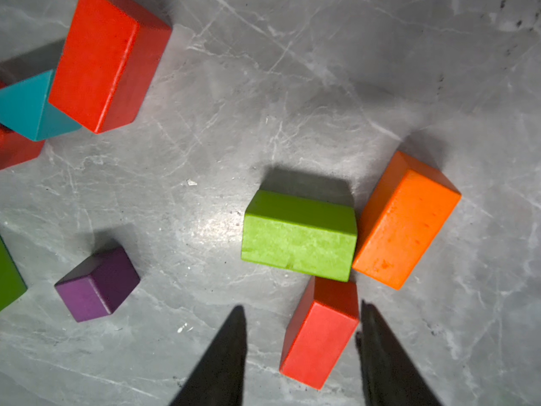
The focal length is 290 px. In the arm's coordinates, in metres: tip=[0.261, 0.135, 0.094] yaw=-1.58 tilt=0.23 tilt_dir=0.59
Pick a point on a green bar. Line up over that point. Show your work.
Green bar: at (299, 236)
Where the gripper would land: (306, 230)
Gap right in the image: about -0.004 m
Gap up in the image: about -0.004 m
Image right, in the arm's axes = (cos(yaw), sin(yaw)) = (cos(-1.58), sin(-1.58)) = (-0.009, -1.000)
Image up, in the arm's axes = (-sin(yaw), cos(yaw)) = (1.000, -0.009)
Move = gap right * image right + gap up * image up = -0.004 * (-0.009, -1.000) + (-0.004) * (1.000, -0.009) = (-0.004, 0.004) m
Target = tip + move = (0.261, 0.135) + (-0.004, 0.004) = (0.257, 0.139) m
Distance to move = sqrt((-0.004)^2 + 0.004^2) = 0.006 m
Lined up before moving (within 0.02 m)? 0.006 < 0.02, so yes
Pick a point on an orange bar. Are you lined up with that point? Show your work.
Orange bar: at (405, 219)
Where the gripper would land: (306, 230)
Gap right in the image: about 0.049 m
Gap up in the image: about 0.009 m
Image right, in the arm's axes = (cos(yaw), sin(yaw)) = (cos(-1.58), sin(-1.58)) = (-0.009, -1.000)
Image up, in the arm's axes = (-sin(yaw), cos(yaw)) = (1.000, -0.009)
Move = gap right * image right + gap up * image up = 0.049 * (-0.009, -1.000) + 0.009 * (1.000, -0.009) = (0.009, -0.049) m
Target = tip + move = (0.261, 0.135) + (0.009, -0.049) = (0.270, 0.086) m
Distance to move = sqrt(0.009^2 + (-0.049)^2) = 0.050 m
Lined up (within 0.02 m)? 0.050 >= 0.02, so no
